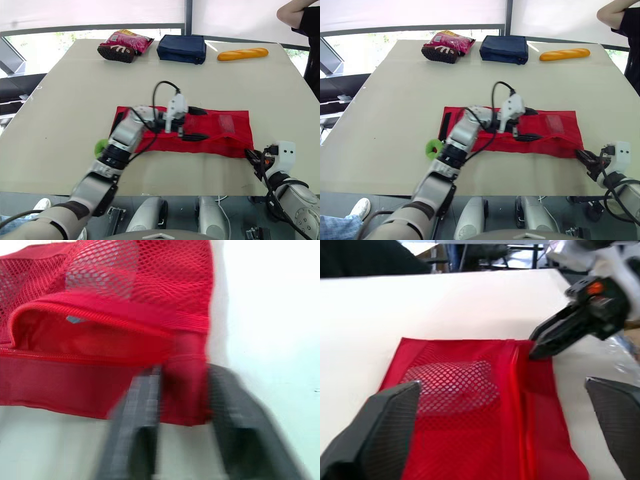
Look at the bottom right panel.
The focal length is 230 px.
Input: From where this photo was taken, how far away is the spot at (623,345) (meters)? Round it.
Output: ~0.27 meters.
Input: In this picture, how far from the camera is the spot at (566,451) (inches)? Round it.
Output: ~7 inches.
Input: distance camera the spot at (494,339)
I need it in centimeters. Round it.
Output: ~29 centimeters.
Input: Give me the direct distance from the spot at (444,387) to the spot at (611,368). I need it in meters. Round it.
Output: ~0.17 meters.
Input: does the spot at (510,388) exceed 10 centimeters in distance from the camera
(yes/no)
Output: Yes.
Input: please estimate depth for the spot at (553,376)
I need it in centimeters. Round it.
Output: ~23 centimeters.
